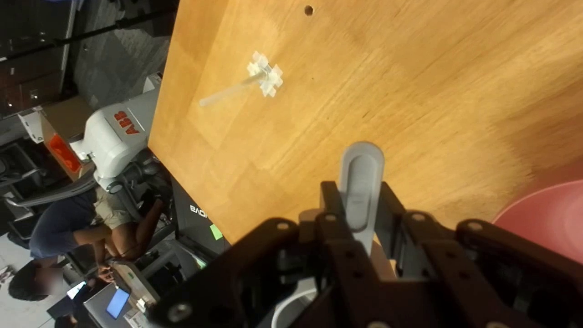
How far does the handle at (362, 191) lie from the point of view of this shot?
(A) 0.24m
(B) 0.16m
B
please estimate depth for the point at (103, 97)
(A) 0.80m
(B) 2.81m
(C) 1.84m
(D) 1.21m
B
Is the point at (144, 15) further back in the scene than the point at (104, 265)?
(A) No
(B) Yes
A
